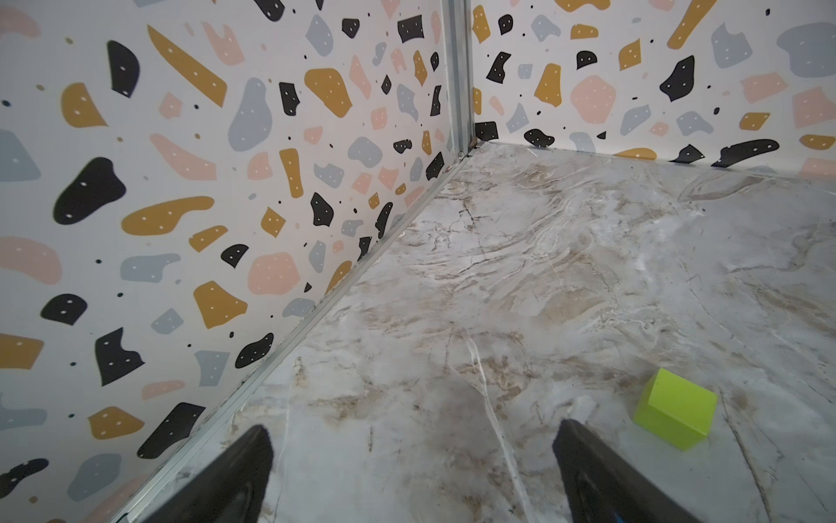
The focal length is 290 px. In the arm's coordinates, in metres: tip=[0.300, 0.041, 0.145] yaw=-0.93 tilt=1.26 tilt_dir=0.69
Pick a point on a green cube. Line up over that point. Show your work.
Green cube: pixel (674, 407)
Where the gripper would land: (443, 518)
Offset right in the image ≈ 0.150 m
Offset up in the image ≈ 0.042 m
Image right, in the arm's axes = (cos(yaw), sin(yaw)) = (cos(-0.93), sin(-0.93)) = (0.598, -0.802)
Image up, in the arm's axes = (-sin(yaw), cos(yaw)) = (0.802, 0.598)
Move = offset right × image right + offset up × image up = 0.150 × (0.598, -0.802) + 0.042 × (0.802, 0.598) = (0.123, -0.095) m
Target = tip + move = (0.300, 0.041) + (0.123, -0.095) = (0.423, -0.054) m
Distance to move = √(0.123² + (-0.095)²) = 0.155 m
Lined up before the move (within 0.02 m)? 0.155 ≥ 0.02, so no
